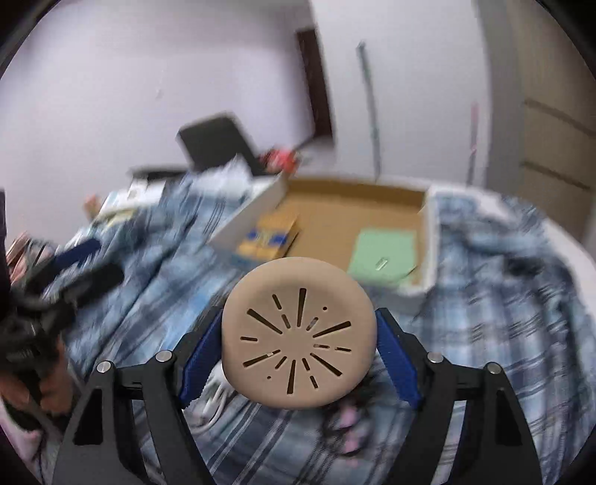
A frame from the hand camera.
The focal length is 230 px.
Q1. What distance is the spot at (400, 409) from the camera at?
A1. Around 12.3 centimeters.

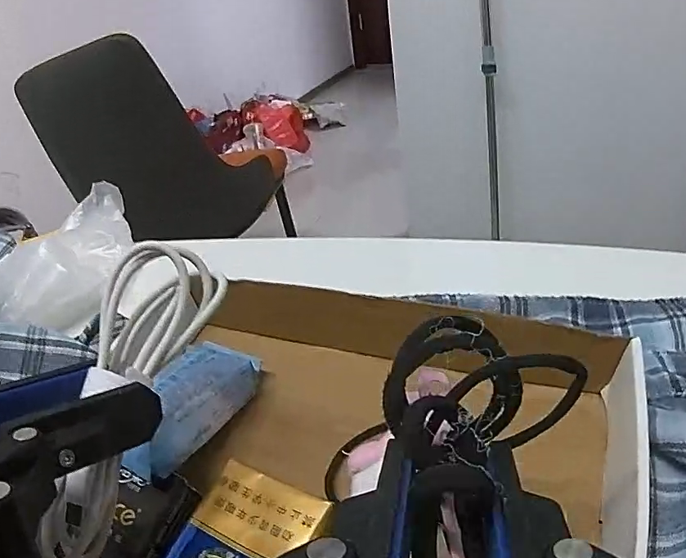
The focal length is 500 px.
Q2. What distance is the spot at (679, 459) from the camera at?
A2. Around 16.7 centimeters.

